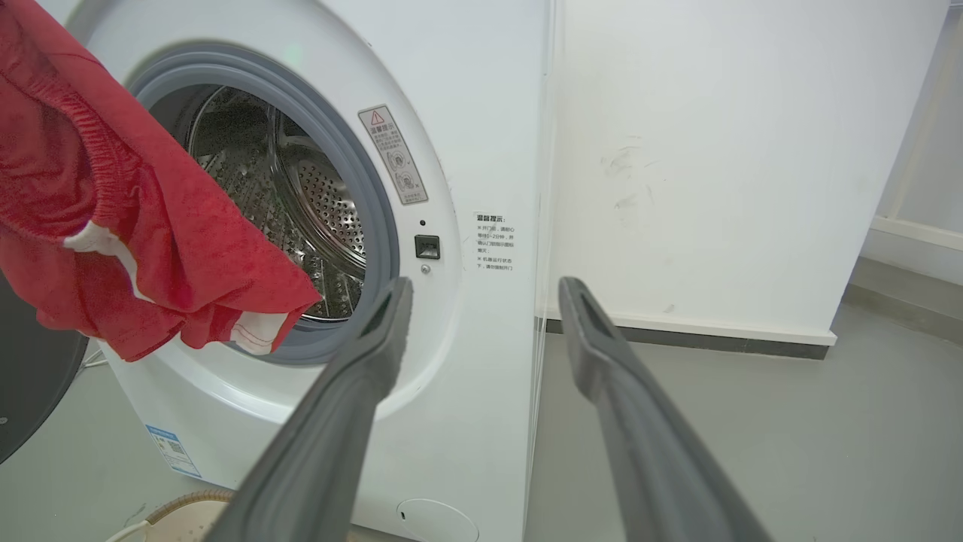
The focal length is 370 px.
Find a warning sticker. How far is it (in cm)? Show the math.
Location: (376, 117)
Endpoints: (371, 108), (418, 201)
Apparent span = sqrt((418 - 371)^2 + (201 - 108)^2) = 104 px
Physical span ≈ 8.2 cm
Depth = focal length * physical span / apparent span = 370 * 8.2 / 104 = 29.2 cm
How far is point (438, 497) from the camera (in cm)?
46.4
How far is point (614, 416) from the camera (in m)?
0.075
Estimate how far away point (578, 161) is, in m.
0.840
